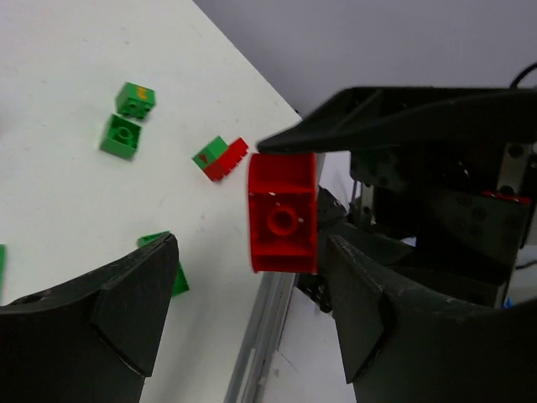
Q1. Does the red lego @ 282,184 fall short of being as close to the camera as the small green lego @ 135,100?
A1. No.

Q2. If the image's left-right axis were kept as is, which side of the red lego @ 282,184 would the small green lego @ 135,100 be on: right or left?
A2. Left.

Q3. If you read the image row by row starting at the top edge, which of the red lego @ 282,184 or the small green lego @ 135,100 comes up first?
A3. The small green lego.

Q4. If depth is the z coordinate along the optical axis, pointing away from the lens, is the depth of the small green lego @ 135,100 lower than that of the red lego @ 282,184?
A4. No.

